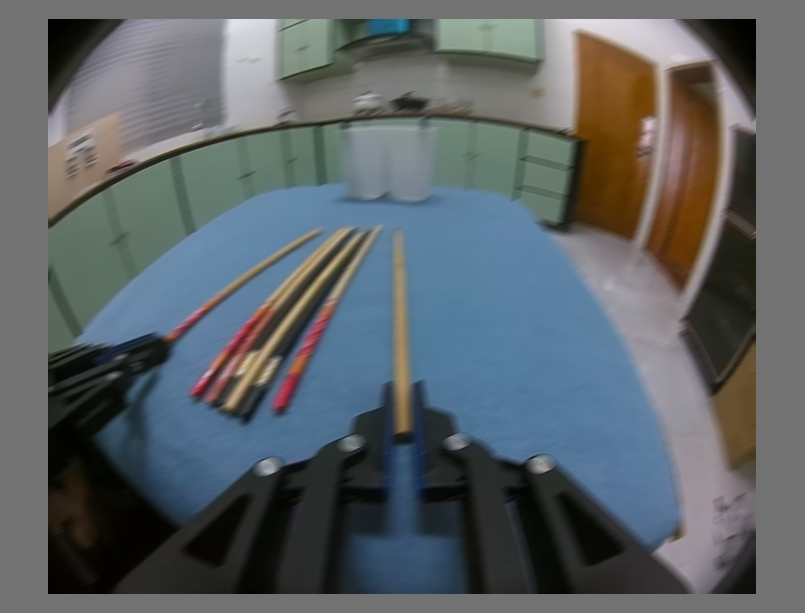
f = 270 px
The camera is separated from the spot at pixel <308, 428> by 0.12 meters.
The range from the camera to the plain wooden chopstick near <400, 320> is 0.17 meters.
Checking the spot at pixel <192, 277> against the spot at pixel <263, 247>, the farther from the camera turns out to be the spot at pixel <263, 247>.
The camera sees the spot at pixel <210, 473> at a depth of 0.09 meters.
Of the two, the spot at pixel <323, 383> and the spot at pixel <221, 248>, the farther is the spot at pixel <221, 248>.
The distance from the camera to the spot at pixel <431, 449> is 0.07 meters.
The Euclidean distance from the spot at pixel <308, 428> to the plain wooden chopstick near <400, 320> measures 0.09 meters.
